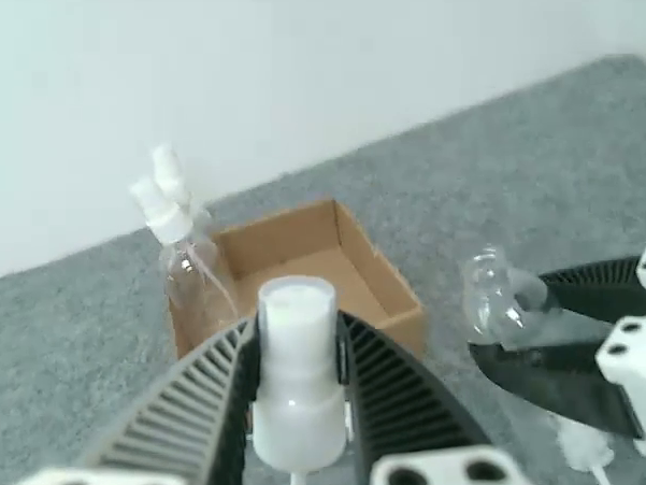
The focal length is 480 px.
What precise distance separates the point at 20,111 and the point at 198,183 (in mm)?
206

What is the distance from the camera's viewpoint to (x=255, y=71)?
0.574 metres

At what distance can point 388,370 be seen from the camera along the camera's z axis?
103mm

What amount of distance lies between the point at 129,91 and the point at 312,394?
0.505 metres

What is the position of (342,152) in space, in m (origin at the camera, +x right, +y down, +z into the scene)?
(0.027, -0.126, 0.677)

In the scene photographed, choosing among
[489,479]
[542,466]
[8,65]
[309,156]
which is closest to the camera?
[489,479]

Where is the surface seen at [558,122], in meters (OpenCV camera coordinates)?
(0.309, -0.158, 0.639)

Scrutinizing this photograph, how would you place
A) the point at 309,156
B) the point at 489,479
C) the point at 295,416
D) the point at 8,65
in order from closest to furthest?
the point at 489,479
the point at 295,416
the point at 8,65
the point at 309,156

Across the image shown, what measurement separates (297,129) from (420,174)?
173 mm

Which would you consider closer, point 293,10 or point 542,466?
point 542,466

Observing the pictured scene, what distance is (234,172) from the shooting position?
25.19 inches

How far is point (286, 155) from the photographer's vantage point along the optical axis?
65.4 centimetres

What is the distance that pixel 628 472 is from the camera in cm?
30.6

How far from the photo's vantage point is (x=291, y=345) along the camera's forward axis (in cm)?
12.1

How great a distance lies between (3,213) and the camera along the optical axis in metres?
0.554

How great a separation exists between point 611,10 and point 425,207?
0.452m

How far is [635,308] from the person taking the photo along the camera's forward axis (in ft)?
0.645

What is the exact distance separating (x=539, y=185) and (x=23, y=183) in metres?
0.583

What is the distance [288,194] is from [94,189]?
235 mm

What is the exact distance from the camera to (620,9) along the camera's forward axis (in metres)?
0.713

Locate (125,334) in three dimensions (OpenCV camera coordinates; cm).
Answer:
(-19.5, 9.1, 47.7)

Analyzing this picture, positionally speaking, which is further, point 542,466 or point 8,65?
point 8,65

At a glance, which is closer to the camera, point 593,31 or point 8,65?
point 8,65
